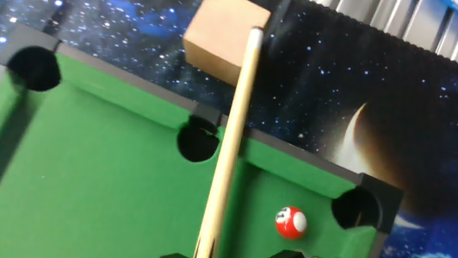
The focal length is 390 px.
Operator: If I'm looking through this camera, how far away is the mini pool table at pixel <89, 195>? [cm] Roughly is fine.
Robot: 32
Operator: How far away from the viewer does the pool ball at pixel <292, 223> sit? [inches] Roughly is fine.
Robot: 12
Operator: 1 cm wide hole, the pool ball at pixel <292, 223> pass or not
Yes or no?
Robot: no
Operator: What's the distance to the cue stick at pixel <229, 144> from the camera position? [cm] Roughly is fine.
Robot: 30
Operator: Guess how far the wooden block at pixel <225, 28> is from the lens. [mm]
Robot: 342
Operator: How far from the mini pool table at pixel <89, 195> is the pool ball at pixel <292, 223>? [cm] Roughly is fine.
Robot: 16
